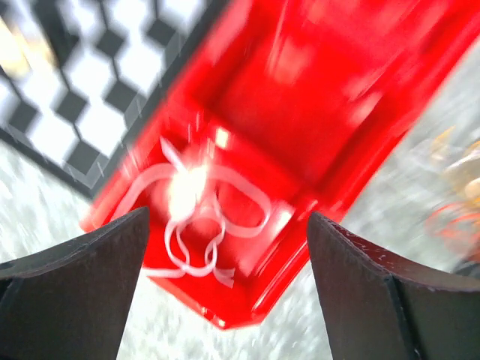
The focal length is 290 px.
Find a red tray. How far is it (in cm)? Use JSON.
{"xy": [302, 91], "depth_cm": 29.7}
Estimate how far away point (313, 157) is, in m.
0.301
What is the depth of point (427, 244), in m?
0.309
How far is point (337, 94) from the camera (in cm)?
29.3
